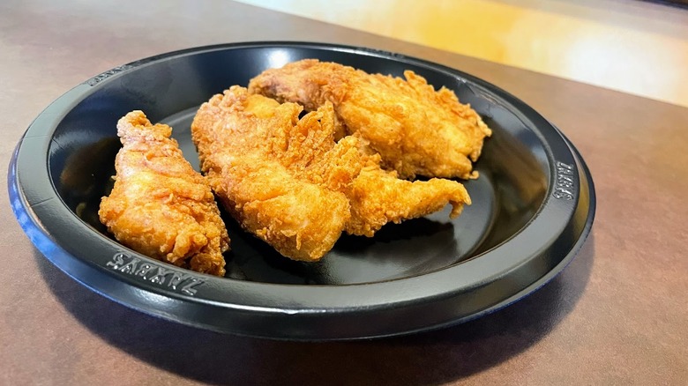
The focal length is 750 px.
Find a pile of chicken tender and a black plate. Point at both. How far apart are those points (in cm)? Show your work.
Pile of chicken tender: at (292, 165), depth ~ 30.4 cm
Black plate: at (356, 271), depth ~ 29.6 cm
Gap across the image ~ 5.0 cm
Depth gap = 30.4 - 29.6 = 0.8 cm
Total distance = sqrt(gap across the image**2 + depth gap**2) = sqrt(5.0**2 + 0.8**2) = 5.1 cm
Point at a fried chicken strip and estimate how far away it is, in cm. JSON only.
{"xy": [386, 115], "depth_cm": 34.5}
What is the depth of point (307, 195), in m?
0.286
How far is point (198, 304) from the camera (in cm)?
23.1
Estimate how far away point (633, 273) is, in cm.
32.0
